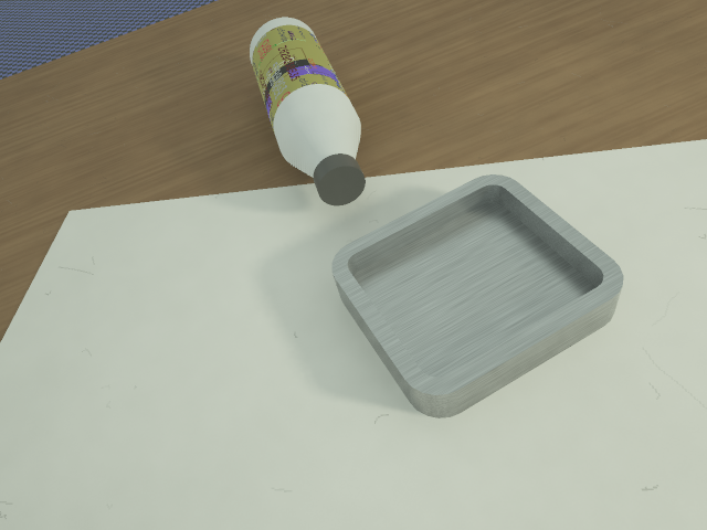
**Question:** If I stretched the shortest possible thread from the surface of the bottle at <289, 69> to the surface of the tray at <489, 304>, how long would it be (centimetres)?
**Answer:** 3.7

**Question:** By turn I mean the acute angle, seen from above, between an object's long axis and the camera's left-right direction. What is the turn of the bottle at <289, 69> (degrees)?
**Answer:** 74

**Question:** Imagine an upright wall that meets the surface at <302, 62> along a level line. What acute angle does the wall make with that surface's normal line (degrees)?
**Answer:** 11

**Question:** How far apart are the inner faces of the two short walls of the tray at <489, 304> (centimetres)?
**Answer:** 10.3

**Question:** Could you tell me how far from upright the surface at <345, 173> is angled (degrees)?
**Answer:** 0

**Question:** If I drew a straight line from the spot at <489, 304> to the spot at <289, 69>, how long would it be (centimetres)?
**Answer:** 21.5

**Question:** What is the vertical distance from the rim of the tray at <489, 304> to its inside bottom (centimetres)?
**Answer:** 1.5

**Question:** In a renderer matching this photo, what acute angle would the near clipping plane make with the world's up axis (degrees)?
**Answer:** 49

